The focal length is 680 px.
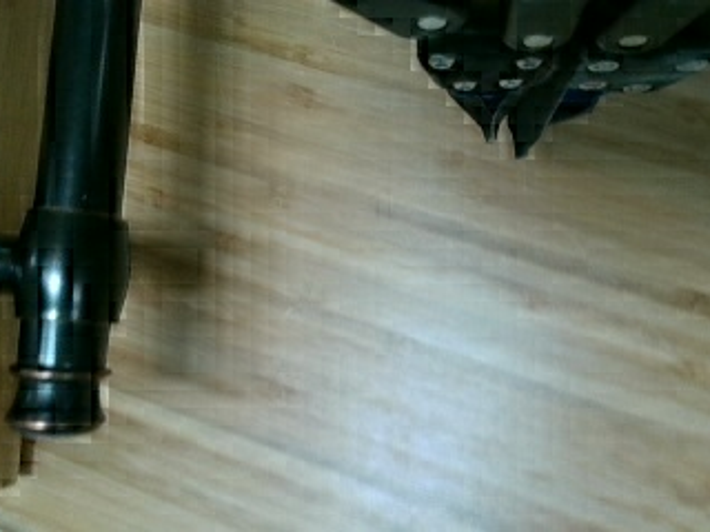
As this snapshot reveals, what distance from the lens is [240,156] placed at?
0.248 m

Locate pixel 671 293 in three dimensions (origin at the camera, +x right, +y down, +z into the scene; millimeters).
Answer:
(100, 9, 215)

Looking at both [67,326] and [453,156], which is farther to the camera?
[453,156]

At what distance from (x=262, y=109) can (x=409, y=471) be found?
13.6 centimetres

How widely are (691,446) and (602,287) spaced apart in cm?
5.5

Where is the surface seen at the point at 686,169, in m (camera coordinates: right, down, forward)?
(0.107, -0.031, 0.217)

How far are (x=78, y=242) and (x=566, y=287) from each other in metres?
0.147

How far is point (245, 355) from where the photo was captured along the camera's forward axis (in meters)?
0.240

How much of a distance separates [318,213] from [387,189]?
0.084 feet

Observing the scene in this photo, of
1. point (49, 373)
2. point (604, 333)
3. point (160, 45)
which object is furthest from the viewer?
point (160, 45)

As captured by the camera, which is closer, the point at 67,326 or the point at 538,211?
the point at 67,326

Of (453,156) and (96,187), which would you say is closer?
(96,187)

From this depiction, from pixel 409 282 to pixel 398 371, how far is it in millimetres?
30

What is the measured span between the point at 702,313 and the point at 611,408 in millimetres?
41

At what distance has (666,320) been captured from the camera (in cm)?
21.4

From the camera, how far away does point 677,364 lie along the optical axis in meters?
0.212

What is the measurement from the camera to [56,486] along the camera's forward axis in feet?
0.818

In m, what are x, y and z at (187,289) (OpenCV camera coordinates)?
(-0.060, 0.008, 0.247)

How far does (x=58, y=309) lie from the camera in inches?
6.97

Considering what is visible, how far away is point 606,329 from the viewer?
218mm

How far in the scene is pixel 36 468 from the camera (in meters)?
0.251

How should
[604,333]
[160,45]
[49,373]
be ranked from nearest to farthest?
[49,373] < [604,333] < [160,45]

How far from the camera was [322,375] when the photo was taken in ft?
0.769
